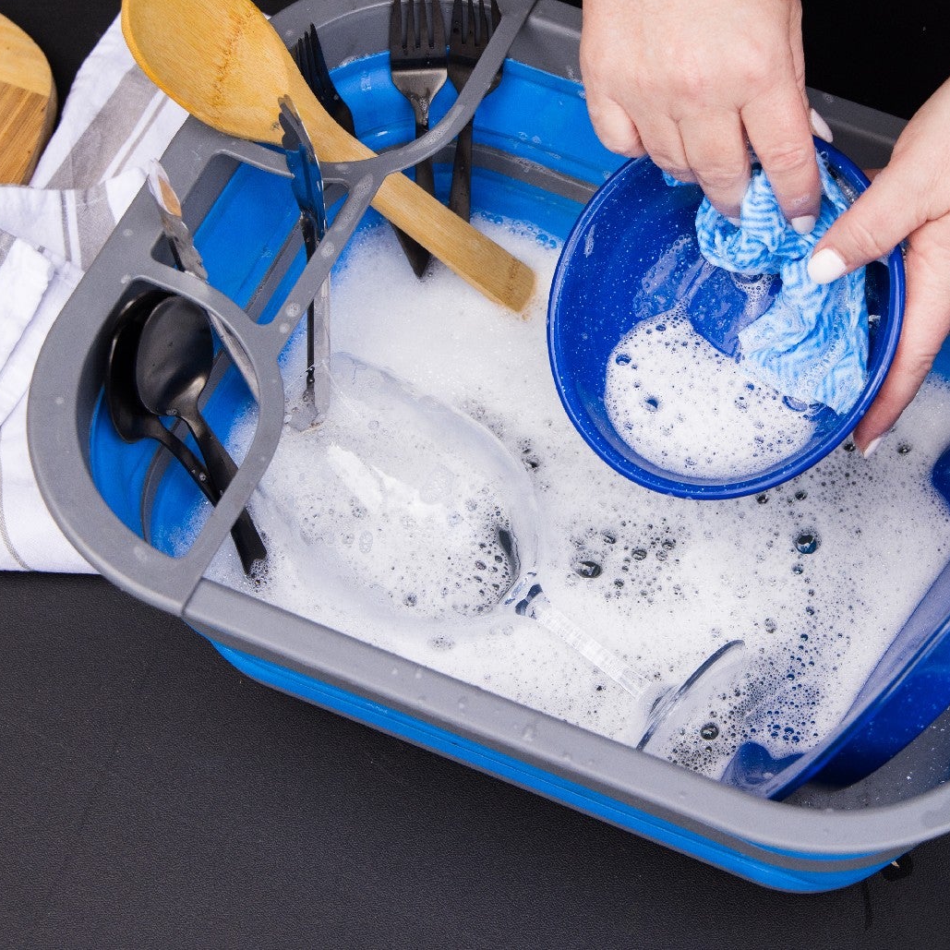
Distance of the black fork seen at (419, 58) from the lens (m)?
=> From the viewpoint of this photo, the black fork seen at (419, 58) is 0.764 m away.
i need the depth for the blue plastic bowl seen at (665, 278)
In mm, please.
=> The depth of the blue plastic bowl seen at (665, 278) is 808 mm.
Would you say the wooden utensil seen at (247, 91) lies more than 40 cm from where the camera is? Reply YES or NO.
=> YES
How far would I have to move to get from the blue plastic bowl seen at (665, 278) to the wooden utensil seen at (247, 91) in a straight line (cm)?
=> Measured point to point, the blue plastic bowl seen at (665, 278) and the wooden utensil seen at (247, 91) are 20.5 cm apart.
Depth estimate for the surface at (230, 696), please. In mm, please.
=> From the lens, the surface at (230, 696) is about 763 mm away.
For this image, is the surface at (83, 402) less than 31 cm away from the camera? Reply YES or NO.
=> NO
